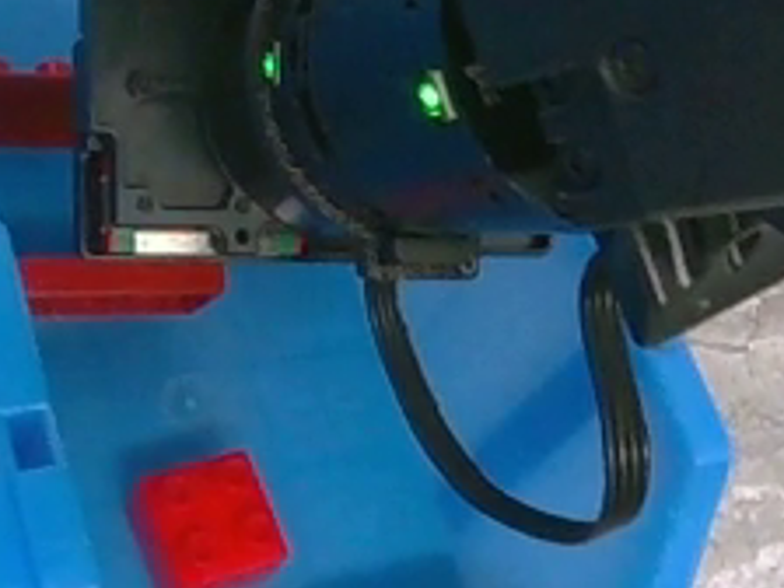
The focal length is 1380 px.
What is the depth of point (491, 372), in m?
0.363
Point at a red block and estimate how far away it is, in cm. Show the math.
Pixel: (204, 519)
Edges: (143, 551), (268, 506)
Size in the image = sqrt((268 - 143)^2 + (551 - 506)^2) = 133 px
Actual size: about 3.4 cm
Depth = focal length * actual size / size in the image = 1380 * 3.4 / 133 = 35.3 cm
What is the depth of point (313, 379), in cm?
40.1
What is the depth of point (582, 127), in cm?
15.2
